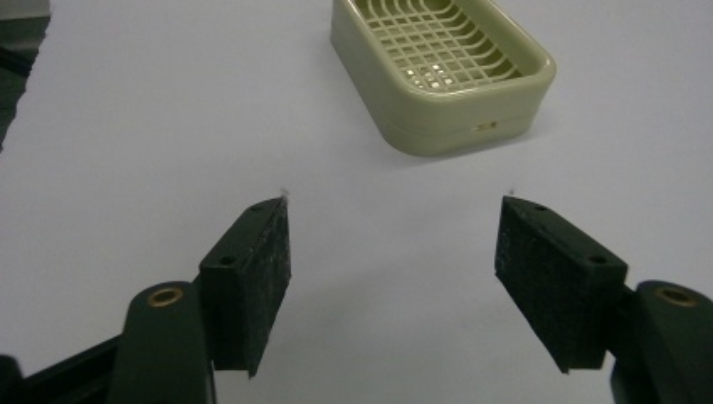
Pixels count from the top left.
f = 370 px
Query: closer to camera: the surface at x=505, y=132 or the surface at x=424, y=219?
Result: The surface at x=424, y=219.
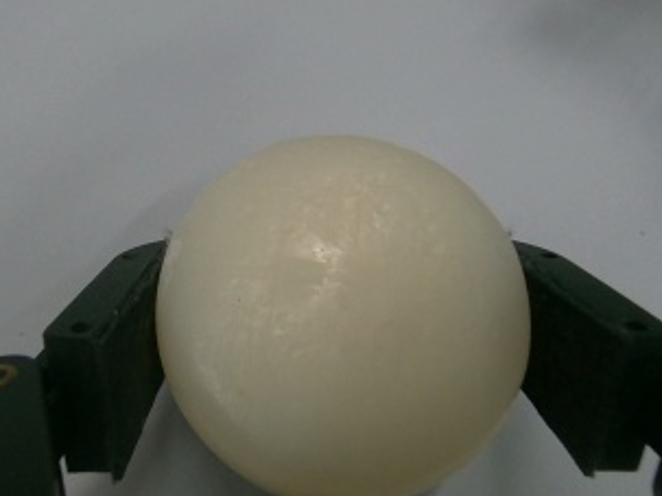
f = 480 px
Query: closer to camera: the surface at x=322, y=453 or the surface at x=462, y=77?
Result: The surface at x=322, y=453.
